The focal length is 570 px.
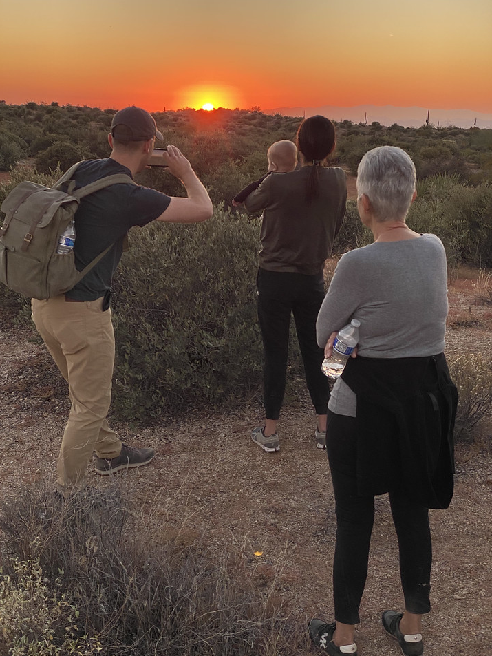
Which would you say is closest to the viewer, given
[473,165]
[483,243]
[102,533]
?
[102,533]

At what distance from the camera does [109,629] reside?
207 centimetres

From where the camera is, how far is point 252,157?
16.3 meters

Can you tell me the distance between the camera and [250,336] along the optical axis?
183 inches

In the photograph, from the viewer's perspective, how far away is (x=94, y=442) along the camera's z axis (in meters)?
3.09

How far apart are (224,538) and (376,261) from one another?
1998 millimetres

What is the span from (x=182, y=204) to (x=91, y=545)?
154cm

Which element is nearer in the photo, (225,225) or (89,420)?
(89,420)

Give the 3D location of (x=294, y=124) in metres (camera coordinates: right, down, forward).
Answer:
(3.98, -16.55, 46.50)

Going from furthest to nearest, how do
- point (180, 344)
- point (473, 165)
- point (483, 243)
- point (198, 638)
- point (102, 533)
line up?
point (473, 165)
point (483, 243)
point (180, 344)
point (102, 533)
point (198, 638)

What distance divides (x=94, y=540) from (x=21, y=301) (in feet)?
13.4

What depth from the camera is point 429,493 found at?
200cm

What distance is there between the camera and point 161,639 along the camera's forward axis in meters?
2.06

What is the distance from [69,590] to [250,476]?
5.80 feet

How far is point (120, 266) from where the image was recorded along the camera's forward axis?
4824 millimetres

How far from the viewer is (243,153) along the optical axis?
19.1m

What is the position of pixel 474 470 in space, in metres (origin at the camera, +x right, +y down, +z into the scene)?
(1.54, 0.96, 3.85)

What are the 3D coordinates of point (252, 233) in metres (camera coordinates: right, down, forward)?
(0.06, -0.86, 5.22)

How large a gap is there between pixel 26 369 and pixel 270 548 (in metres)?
3.41

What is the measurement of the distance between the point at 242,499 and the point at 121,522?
3.64ft

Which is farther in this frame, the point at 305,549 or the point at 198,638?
the point at 305,549

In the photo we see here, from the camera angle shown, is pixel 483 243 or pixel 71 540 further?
pixel 483 243

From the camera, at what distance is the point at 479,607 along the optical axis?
267cm
